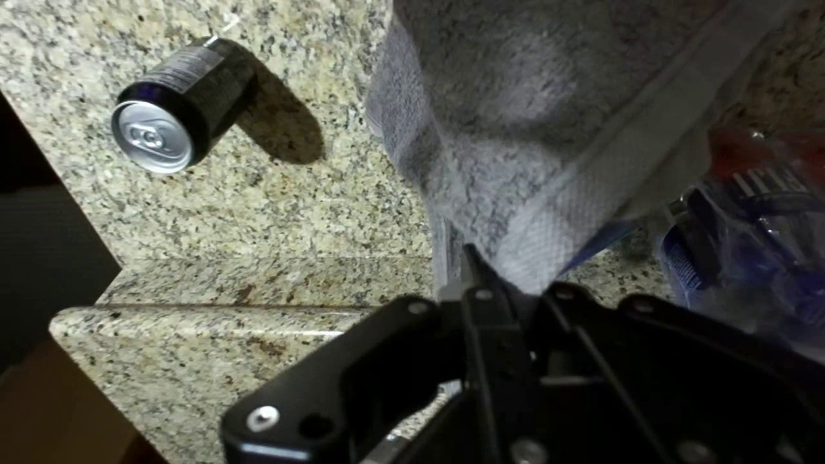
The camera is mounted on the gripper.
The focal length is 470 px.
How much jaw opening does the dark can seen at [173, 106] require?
6.7 cm
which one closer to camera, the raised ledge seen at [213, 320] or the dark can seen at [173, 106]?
the dark can
